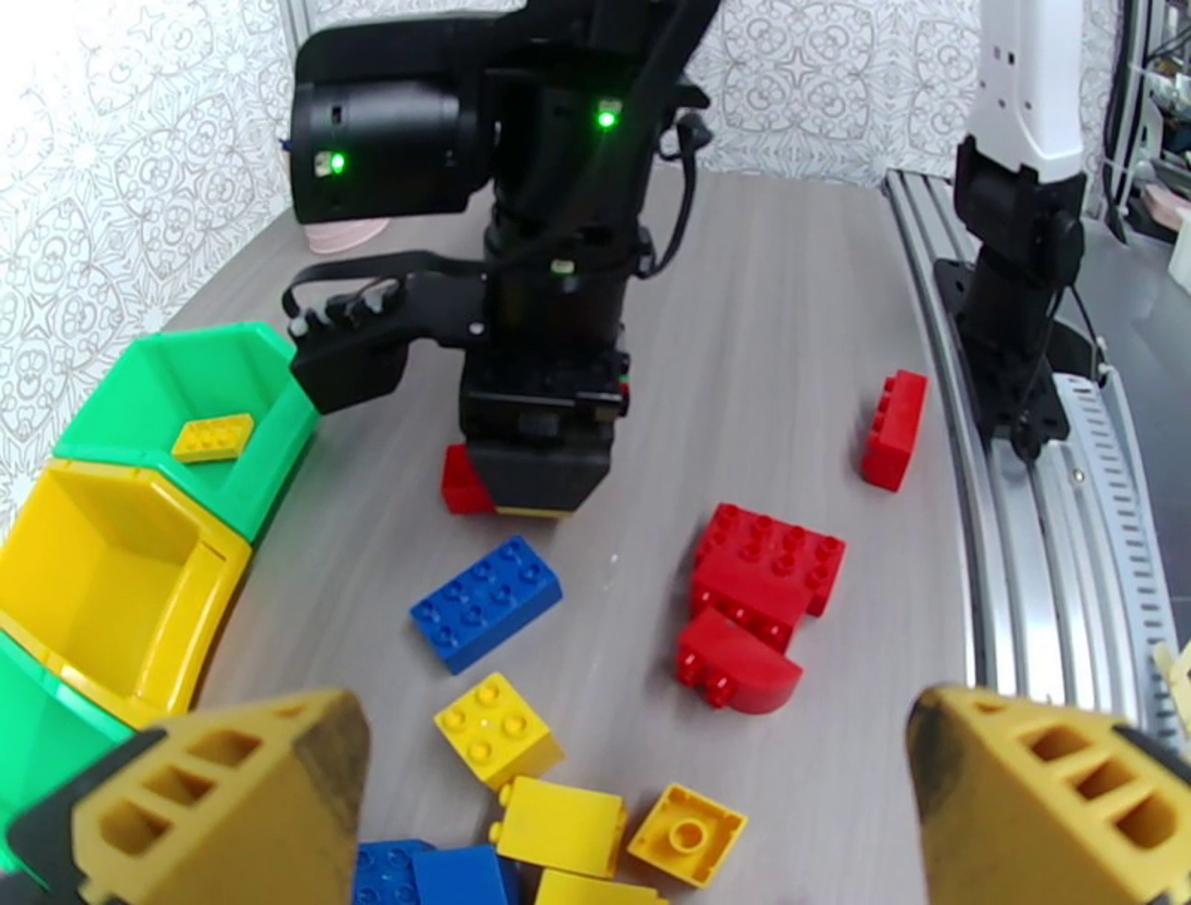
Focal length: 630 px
If the items were listed from top to bottom as they appear in the image, would the blue brick at (477, 611) come before the blue lego at (381, 862)? yes
Suppose the wrist-camera picture is spun 180 degrees. Of the blue lego at (381, 862) or the blue brick at (477, 611), which ends up closer to the image's bottom? the blue brick
